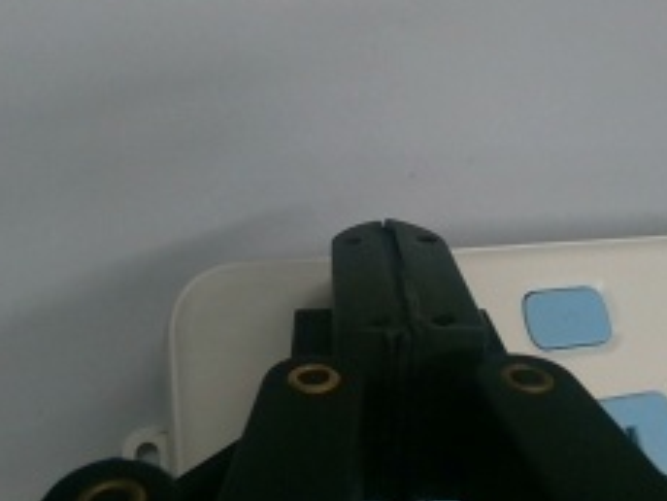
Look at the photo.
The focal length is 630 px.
Tell me how far it is between the spot at (251,138) and the spot at (429,479).
A) 97 mm
B) 47 mm
A) 97 mm
What depth does the camera see the spot at (138,447) at?
A) 111 mm
B) 213 mm
C) 57 mm
A) 111 mm
From where the camera stands, is the spot at (71,391) or the spot at (193,371) closer?
A) the spot at (71,391)
B) the spot at (193,371)
B) the spot at (193,371)
70 mm — is the spot at (251,138) closer than that to the camera?
A) Yes
B) No
B) No
Could you tell me how far apart the spot at (138,447) and the spot at (71,391) really are?
A) 25 mm
B) 2 mm
C) 5 mm
D) 11 mm
A) 25 mm
In this picture, how far from the camera is the spot at (225,214)?
A) 99 mm
B) 146 mm
C) 45 mm
D) 67 mm
B) 146 mm
Work out whether the spot at (429,479) or the spot at (53,184) is the more distant one.
A) the spot at (429,479)
B) the spot at (53,184)
B) the spot at (53,184)
